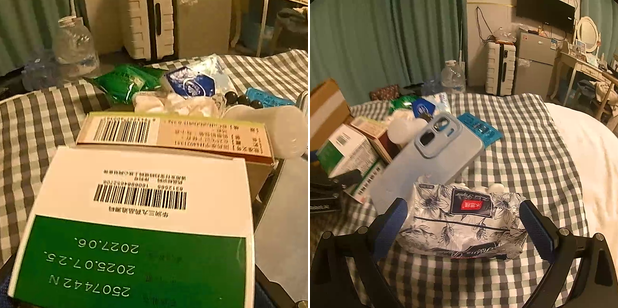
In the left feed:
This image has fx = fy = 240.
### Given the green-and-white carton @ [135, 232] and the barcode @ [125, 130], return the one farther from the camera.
the barcode

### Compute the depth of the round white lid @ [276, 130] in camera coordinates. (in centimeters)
approx. 11.0 centimetres

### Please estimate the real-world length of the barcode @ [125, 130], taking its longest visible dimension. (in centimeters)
approx. 2.7 centimetres

